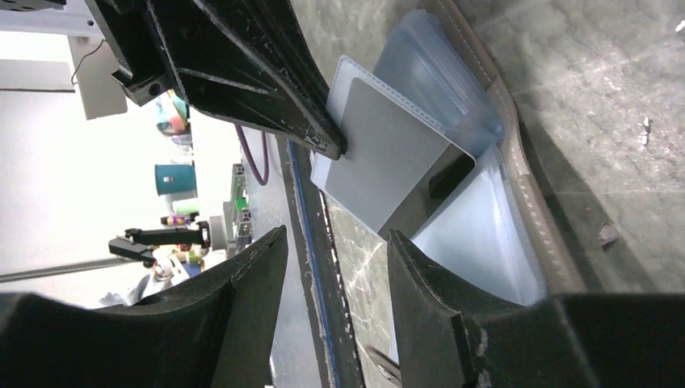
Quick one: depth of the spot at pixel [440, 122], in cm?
13 centimeters
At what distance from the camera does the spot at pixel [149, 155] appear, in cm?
280 centimeters
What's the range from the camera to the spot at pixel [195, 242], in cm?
107 centimeters
